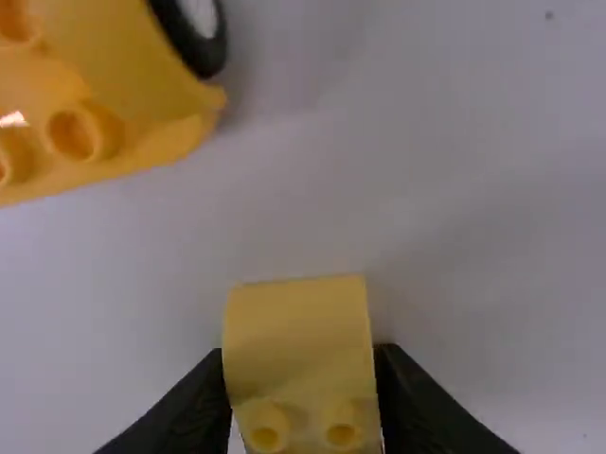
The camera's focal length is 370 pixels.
<question>Please state the horizontal and vertical adjustment that aligns the gripper's axis with the yellow block at (298, 331). No need to be exact. Spell it out.</question>
<answer>Left zero centimetres, up two centimetres.</answer>
